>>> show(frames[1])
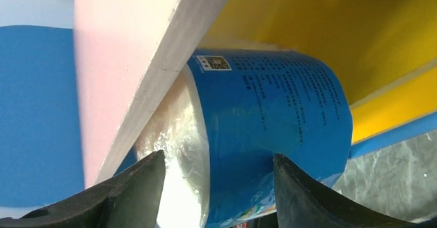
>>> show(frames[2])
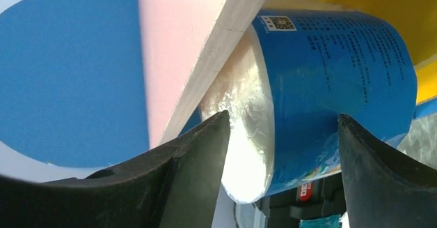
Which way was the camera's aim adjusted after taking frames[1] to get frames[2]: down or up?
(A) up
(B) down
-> B
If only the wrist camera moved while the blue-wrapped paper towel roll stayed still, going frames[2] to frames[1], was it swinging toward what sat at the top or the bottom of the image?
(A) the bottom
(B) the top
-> B
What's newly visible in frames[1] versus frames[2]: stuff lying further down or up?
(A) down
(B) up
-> B
